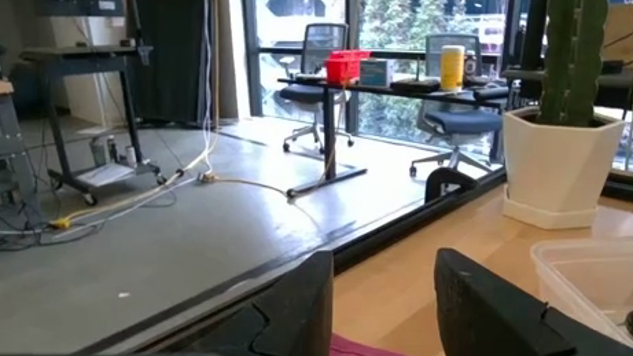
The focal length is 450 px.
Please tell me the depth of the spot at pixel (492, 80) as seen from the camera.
about 2285 mm
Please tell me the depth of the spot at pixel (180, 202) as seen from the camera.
about 2761 mm
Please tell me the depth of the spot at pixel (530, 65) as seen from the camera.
about 1058 mm
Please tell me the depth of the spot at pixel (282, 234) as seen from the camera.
about 2321 mm
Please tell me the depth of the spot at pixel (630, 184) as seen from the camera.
about 659 mm
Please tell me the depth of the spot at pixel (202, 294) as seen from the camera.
about 1810 mm
